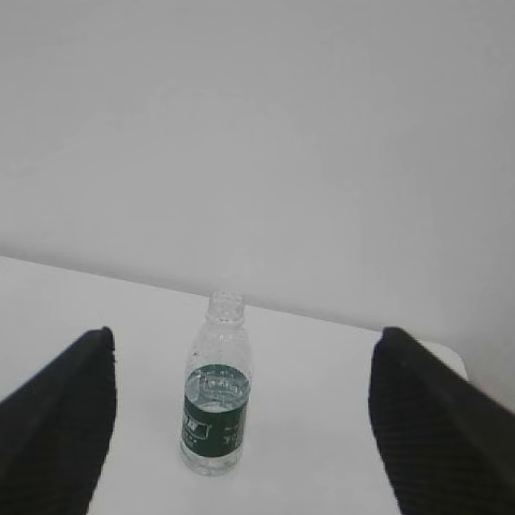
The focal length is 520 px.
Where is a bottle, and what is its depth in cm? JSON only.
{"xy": [218, 376], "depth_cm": 40.9}
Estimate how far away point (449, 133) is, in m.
0.58
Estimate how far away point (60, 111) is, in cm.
64.8
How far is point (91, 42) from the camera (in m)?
0.60
